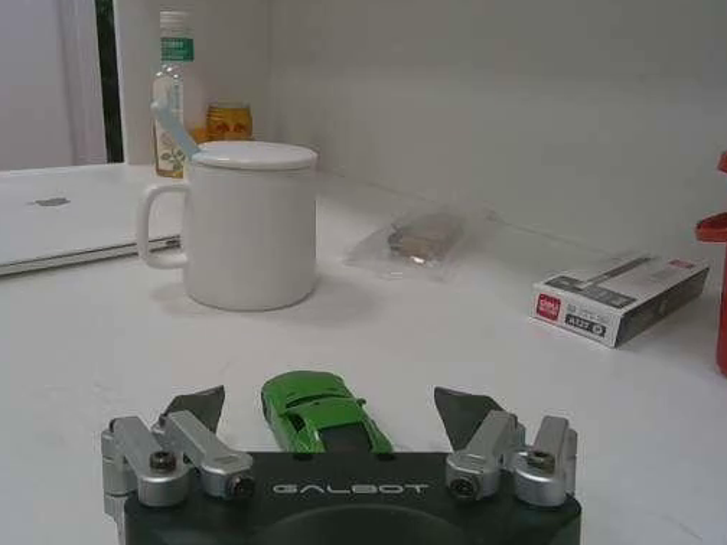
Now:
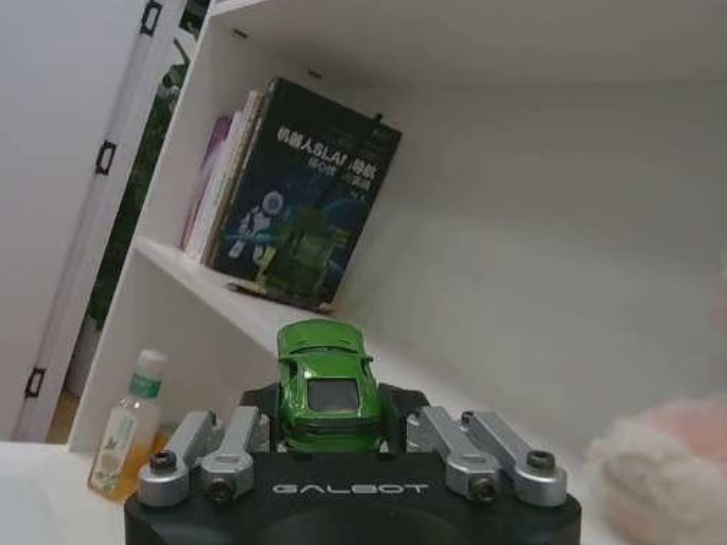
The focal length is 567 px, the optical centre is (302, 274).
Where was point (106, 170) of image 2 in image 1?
out of view
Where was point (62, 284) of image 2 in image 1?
[72, 121]
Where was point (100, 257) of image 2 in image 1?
[97, 80]
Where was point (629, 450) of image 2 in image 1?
out of view
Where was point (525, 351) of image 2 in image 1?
out of view
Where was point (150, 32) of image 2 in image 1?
out of view
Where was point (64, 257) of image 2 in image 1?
[62, 91]
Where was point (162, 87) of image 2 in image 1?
out of view
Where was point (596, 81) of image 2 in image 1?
out of view
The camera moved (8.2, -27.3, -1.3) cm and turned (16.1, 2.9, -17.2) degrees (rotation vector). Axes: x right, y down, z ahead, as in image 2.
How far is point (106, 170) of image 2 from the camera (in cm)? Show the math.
Same point in image 1: out of view, so can't triangulate
Depth by eye ~ 218.8 cm
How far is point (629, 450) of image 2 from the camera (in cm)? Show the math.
Same point in image 1: out of view, so can't triangulate
Depth by eye ~ 25.7 cm
